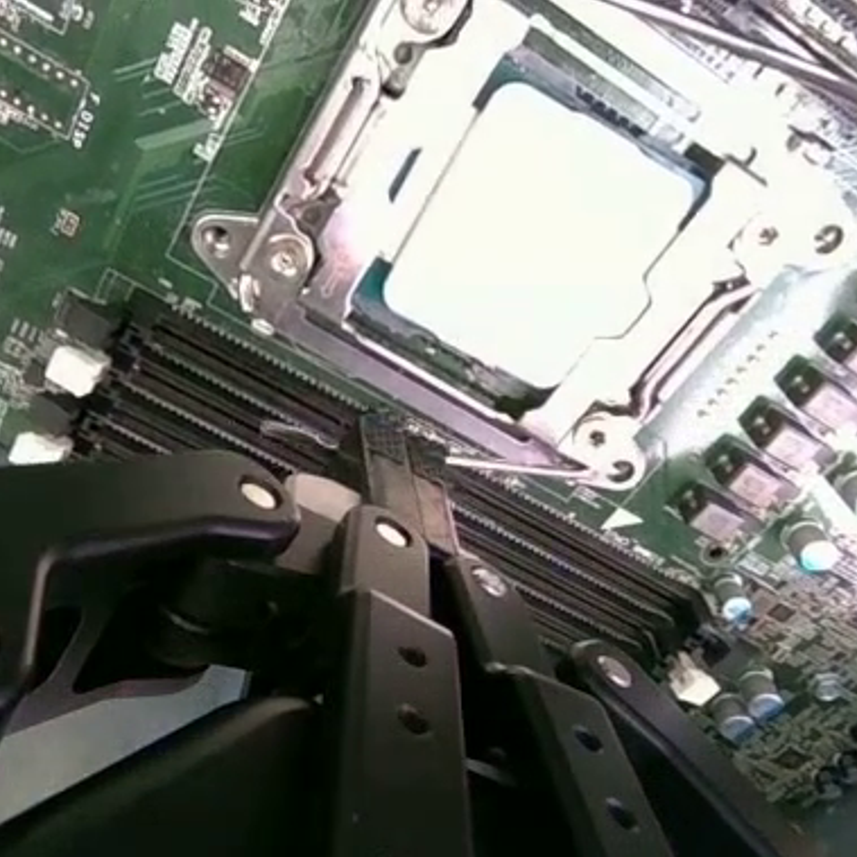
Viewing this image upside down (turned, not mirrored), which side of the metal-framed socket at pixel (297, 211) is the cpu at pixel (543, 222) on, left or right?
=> left
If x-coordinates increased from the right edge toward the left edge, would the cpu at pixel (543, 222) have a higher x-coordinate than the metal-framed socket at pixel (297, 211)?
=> no
